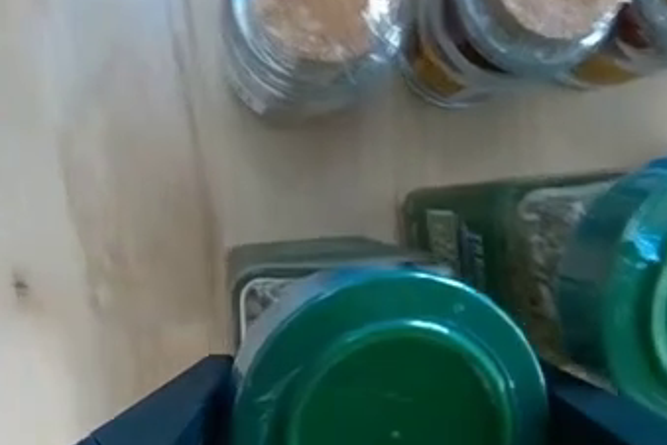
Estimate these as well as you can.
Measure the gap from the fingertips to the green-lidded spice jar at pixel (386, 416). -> 2.5 cm
